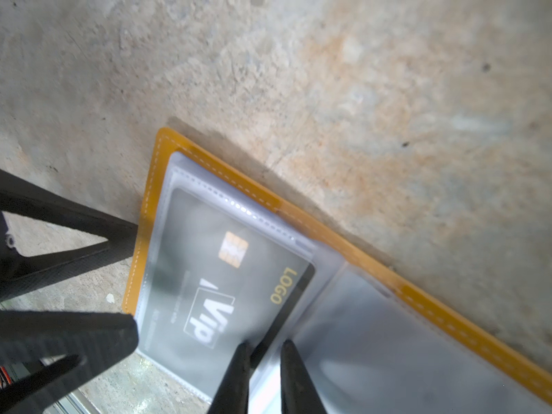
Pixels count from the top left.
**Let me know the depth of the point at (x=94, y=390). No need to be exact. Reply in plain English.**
The point at (x=94, y=390) sits about 180 mm away.

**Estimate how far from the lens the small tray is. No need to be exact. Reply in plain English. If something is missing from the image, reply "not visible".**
not visible

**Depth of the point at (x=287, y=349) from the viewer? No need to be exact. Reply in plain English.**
It's roughly 83 mm from the lens.

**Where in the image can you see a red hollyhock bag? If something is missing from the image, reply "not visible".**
not visible

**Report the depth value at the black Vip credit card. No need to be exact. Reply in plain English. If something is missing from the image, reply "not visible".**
Roughly 99 mm.

